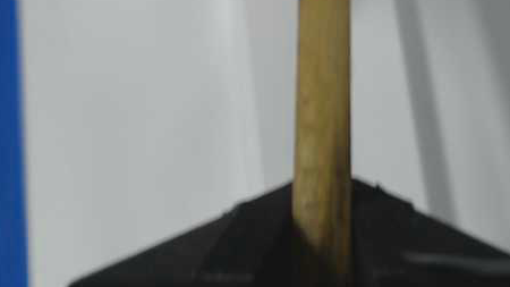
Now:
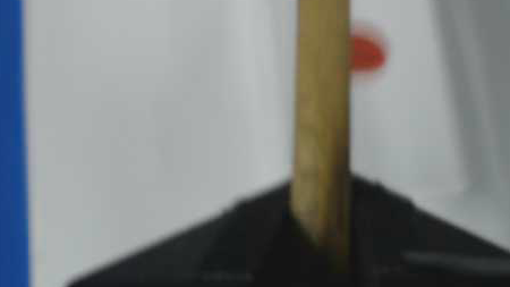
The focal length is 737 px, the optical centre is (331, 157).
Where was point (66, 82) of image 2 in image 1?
[72, 252]
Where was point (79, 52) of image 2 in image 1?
[85, 221]
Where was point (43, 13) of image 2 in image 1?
[50, 179]
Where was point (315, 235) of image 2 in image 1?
moved
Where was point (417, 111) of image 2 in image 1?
out of view
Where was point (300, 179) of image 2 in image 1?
moved
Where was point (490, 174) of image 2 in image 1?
out of view
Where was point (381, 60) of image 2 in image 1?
hidden
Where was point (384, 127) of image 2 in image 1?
out of view
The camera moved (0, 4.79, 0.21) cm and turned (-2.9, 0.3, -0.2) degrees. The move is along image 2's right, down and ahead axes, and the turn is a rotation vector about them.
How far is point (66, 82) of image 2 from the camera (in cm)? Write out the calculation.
Match in image 1: (72, 252)
Lens distortion: small
With the camera's turn undone = (72, 252) rotated by (2.9, -0.3, 0.2) degrees = (69, 214)
Parallax in y = 214 - 82 = 132 px
Pixels from centre = 214 - 157 = 57 px
Depth = (focal length × move down - pixels from centre × move ahead) / parallax = (737 × 4.79 - 57 × 0.21) / 132 = (3530.23 - 11.97) / 132 = 3518.26 / 132 = 26.7 cm
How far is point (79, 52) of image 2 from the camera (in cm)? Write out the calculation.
Match in image 1: (85, 221)
Lens distortion: small
With the camera's turn undone = (85, 221) rotated by (2.9, -0.3, 0.2) degrees = (81, 183)
Parallax in y = 183 - 52 = 131 px
Pixels from centre = 183 - 157 = 26 px
Depth = (focal length × move down - pixels from centre × move ahead) / parallax = (737 × 4.79 - 26 × 0.21) / 131 = (3530.23 - 5.46) / 131 = 3524.77 / 131 = 26.9 cm
